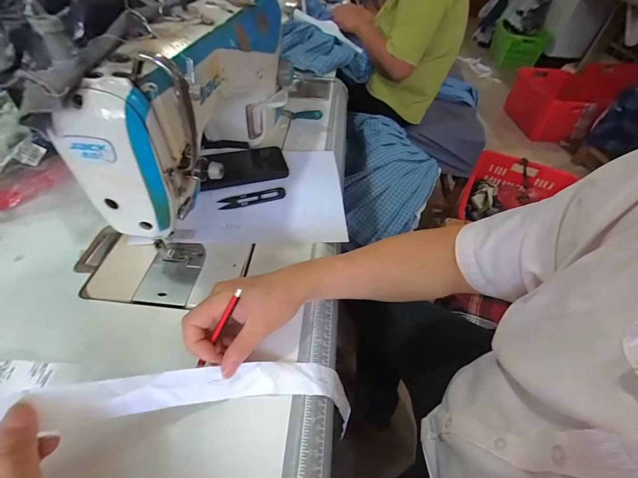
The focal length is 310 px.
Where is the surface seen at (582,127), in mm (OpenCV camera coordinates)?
(1743, -738, 2028)

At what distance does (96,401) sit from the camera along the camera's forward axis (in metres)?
0.24

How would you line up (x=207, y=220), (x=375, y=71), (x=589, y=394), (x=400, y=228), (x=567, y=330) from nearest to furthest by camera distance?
(x=589, y=394) → (x=567, y=330) → (x=207, y=220) → (x=400, y=228) → (x=375, y=71)

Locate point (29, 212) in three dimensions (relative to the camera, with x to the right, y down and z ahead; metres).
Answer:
(-0.408, -0.037, 0.431)

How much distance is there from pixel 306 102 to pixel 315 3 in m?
0.69

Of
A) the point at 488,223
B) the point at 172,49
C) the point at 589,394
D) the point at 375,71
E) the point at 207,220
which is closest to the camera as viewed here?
the point at 589,394

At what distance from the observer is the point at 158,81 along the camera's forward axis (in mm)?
252

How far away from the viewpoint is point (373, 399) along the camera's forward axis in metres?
0.81

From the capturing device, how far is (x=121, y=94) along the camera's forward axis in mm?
229

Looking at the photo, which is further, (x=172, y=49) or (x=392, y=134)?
(x=392, y=134)

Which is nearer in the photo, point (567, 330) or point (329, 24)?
point (567, 330)

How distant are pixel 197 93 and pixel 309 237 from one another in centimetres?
22.9

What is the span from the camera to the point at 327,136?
0.64 meters

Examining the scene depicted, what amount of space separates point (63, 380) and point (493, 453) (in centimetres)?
39.7

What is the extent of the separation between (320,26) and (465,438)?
1.09m

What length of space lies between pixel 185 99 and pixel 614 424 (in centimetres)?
35.1

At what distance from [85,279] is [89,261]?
2.6 cm

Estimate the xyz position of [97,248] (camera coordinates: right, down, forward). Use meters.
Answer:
(-0.283, 0.012, 0.392)

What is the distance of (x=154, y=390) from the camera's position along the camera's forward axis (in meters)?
0.26

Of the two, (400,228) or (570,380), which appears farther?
(400,228)

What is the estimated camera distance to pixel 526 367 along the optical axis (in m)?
0.26

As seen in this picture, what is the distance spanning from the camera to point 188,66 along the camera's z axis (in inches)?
10.88

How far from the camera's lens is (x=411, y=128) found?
122.4cm
